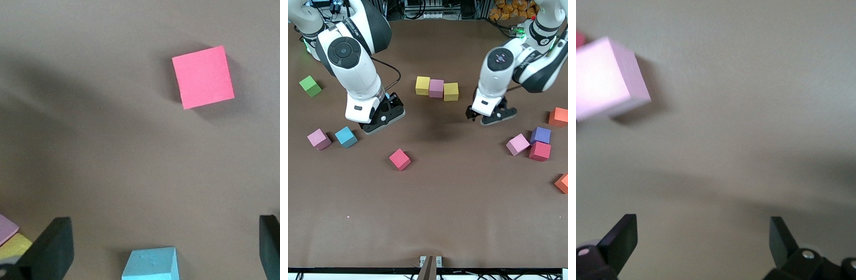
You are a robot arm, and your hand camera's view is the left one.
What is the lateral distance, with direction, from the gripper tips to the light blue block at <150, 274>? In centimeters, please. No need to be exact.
left 3
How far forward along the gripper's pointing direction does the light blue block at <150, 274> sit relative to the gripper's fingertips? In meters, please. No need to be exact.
0.20
